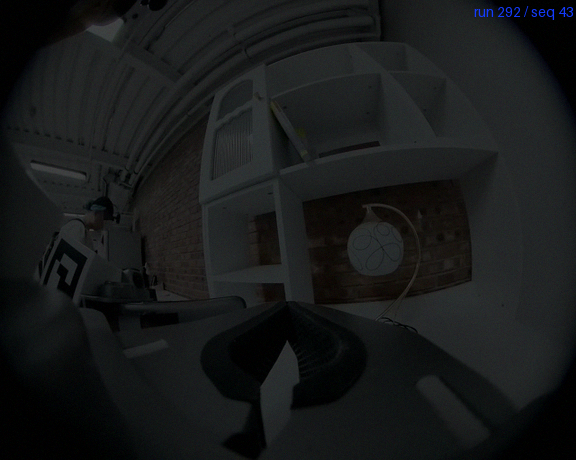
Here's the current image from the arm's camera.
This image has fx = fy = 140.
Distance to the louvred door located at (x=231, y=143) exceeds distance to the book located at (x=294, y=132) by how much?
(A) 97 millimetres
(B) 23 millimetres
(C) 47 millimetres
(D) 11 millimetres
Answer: A
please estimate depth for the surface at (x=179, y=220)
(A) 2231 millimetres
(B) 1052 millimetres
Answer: B
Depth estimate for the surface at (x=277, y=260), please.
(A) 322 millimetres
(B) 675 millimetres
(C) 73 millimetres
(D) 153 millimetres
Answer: B
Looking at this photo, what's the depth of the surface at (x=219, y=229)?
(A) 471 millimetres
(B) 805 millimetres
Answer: A
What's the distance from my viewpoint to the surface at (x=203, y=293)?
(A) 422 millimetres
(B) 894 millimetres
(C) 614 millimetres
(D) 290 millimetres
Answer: B
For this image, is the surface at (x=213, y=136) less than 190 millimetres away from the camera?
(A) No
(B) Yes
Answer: A
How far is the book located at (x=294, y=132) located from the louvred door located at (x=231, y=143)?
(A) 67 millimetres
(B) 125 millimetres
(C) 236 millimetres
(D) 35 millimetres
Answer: C
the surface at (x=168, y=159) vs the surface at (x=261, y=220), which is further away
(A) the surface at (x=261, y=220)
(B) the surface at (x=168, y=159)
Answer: B
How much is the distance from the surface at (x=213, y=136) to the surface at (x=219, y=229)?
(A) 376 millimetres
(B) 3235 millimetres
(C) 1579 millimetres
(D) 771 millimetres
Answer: A
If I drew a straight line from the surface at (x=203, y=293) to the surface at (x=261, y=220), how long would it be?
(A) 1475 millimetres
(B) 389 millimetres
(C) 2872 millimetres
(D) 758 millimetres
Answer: D
